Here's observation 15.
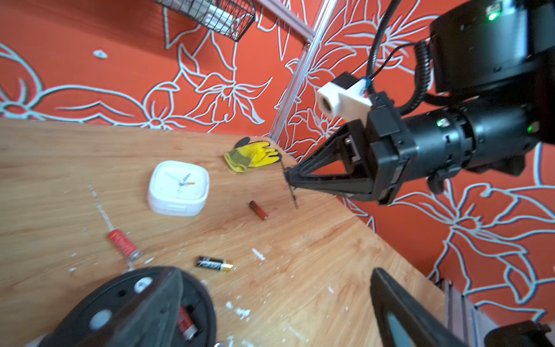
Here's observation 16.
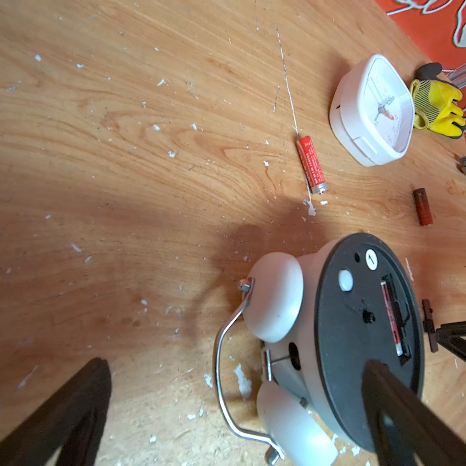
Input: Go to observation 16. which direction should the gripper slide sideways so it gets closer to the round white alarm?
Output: Right.
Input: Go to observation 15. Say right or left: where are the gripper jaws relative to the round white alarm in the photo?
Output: Right.
